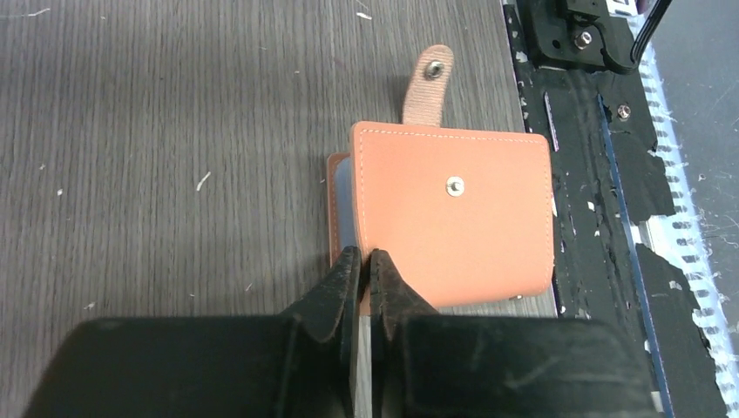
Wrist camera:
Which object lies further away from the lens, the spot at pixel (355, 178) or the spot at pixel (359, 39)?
The spot at pixel (359, 39)

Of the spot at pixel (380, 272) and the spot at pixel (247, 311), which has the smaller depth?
The spot at pixel (380, 272)

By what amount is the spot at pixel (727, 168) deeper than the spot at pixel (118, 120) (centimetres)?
~11.8 centimeters

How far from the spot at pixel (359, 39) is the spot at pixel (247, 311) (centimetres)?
~14.7 centimeters

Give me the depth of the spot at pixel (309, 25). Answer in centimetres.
~19.3 centimeters

